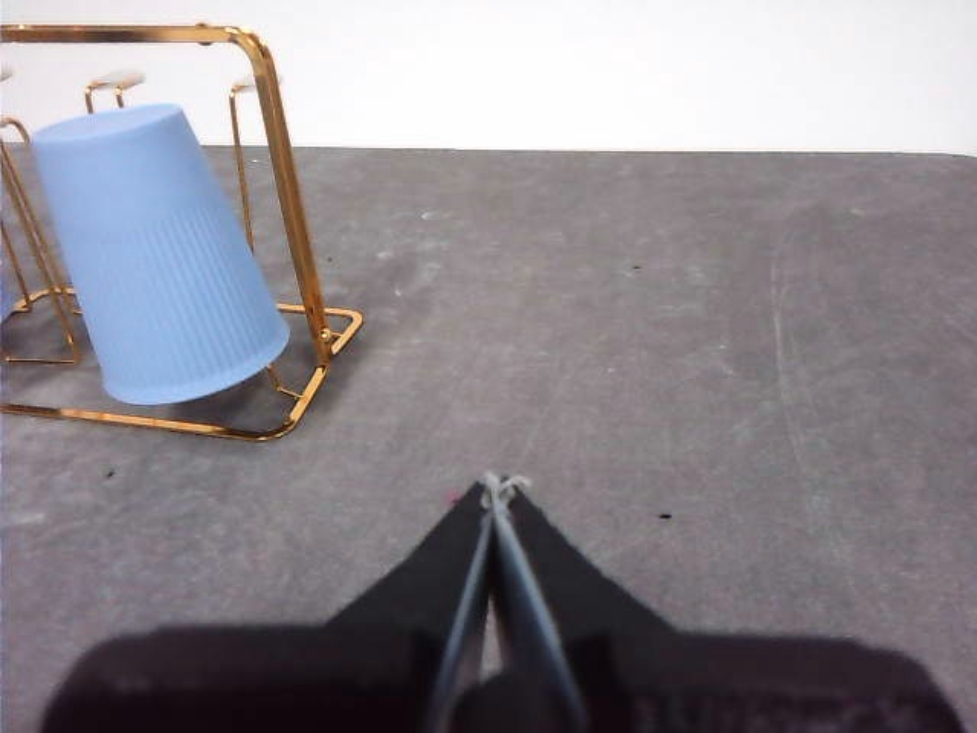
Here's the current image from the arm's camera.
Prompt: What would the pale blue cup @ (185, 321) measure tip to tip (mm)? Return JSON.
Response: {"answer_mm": 116}

